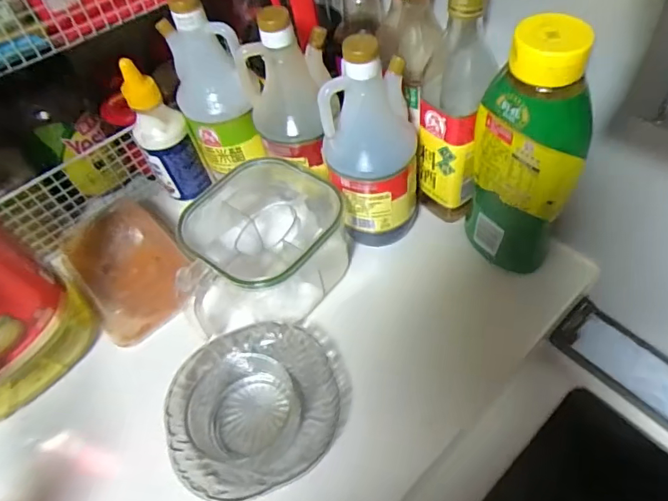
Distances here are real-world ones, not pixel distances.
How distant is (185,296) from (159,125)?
19.5 centimetres

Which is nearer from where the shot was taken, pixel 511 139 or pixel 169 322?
pixel 511 139

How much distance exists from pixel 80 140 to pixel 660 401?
68.3 cm

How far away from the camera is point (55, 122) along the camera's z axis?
1.810 ft

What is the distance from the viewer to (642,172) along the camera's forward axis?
1.146 feet

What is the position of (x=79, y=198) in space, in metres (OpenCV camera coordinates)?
(-0.284, -0.059, 0.566)

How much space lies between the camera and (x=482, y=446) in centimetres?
46.5

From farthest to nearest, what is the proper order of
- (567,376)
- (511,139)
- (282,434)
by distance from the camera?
(567,376)
(282,434)
(511,139)

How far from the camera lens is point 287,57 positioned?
0.443 meters

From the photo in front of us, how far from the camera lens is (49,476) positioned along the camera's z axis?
438mm

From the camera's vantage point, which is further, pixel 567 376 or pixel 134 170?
pixel 134 170

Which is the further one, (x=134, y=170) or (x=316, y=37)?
(x=134, y=170)

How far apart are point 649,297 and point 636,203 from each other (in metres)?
0.124

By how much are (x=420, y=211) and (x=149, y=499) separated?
1.437ft

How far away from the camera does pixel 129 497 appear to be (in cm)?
52.7

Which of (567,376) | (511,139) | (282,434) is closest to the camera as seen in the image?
(511,139)

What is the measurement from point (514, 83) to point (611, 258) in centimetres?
22.5

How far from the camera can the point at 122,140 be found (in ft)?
1.840

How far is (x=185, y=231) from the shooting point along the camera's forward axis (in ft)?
1.525

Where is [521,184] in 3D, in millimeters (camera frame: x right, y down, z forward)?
(159, -56, 392)

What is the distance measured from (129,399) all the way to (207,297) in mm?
134

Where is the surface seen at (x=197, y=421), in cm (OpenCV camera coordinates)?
(-11.8, 14.9, 43.1)

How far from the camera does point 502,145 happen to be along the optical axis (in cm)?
38.5
